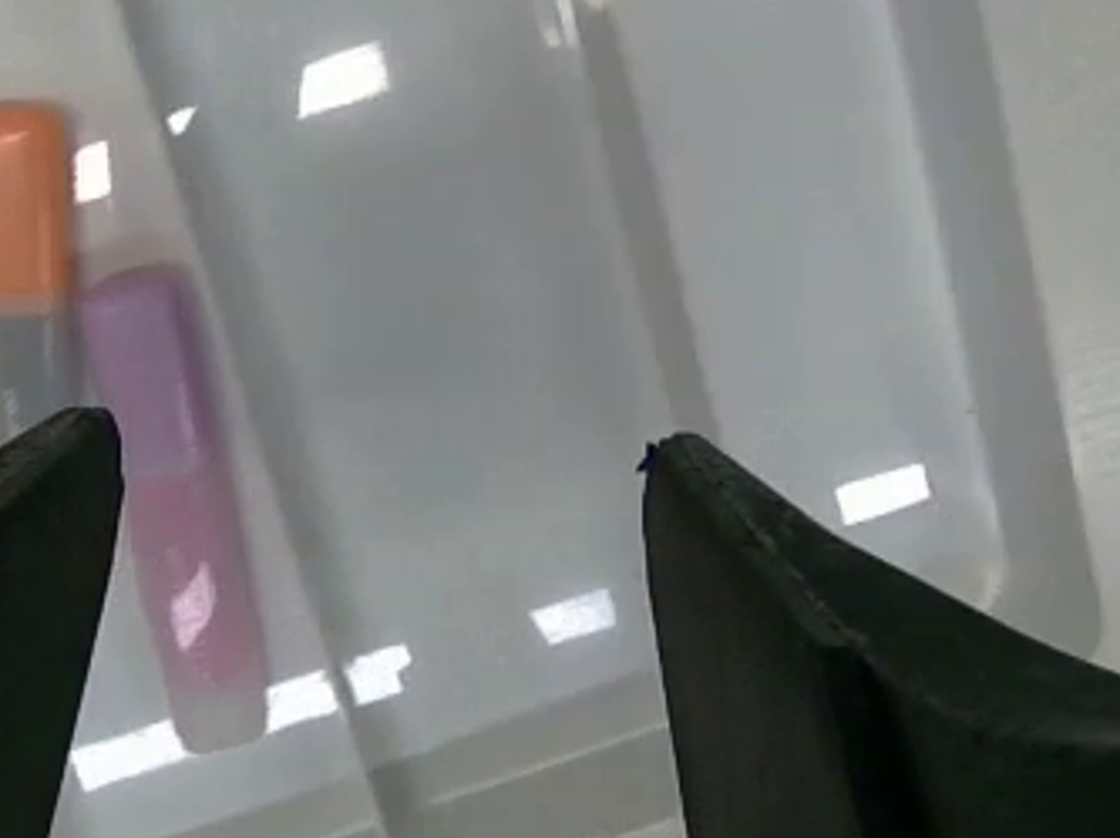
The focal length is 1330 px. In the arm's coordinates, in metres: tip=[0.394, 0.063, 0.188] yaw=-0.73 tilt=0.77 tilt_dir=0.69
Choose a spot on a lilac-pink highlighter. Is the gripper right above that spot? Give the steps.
Lilac-pink highlighter: at (176, 556)
Going straight down, the gripper lands at: (307, 290)
Gap right in the picture: about -0.033 m
Gap up in the picture: about -0.064 m
Picture right, in the arm's axes = (cos(yaw), sin(yaw)) = (cos(-0.73), sin(-0.73)) = (0.745, -0.667)
Picture up, in the arm's axes = (-sin(yaw), cos(yaw)) = (0.667, 0.745)
Move = gap right * picture right + gap up * picture up = -0.033 * (0.745, -0.667) + (-0.064) * (0.667, 0.745) = (-0.067, -0.026) m
Target = tip + move = (0.394, 0.063) + (-0.067, -0.026) = (0.327, 0.037) m
Length of the move = sqrt((-0.067)^2 + (-0.026)^2) = 0.072 m
Lined up (within 0.02 m)? 0.072 >= 0.02, so no
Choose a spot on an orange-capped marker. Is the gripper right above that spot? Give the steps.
Orange-capped marker: at (15, 206)
Going straight down, the gripper lands at: (307, 290)
Gap right in the picture: about -0.065 m
Gap up in the picture: about 0.021 m
Picture right, in the arm's axes = (cos(yaw), sin(yaw)) = (cos(-0.73), sin(-0.73)) = (0.745, -0.667)
Picture up, in the arm's axes = (-sin(yaw), cos(yaw)) = (0.667, 0.745)
Move = gap right * picture right + gap up * picture up = -0.065 * (0.745, -0.667) + 0.021 * (0.667, 0.745) = (-0.034, 0.059) m
Target = tip + move = (0.394, 0.063) + (-0.034, 0.059) = (0.360, 0.122) m
Length of the move = sqrt((-0.034)^2 + 0.059^2) = 0.068 m
Lined up (within 0.02 m)? 0.068 >= 0.02, so no
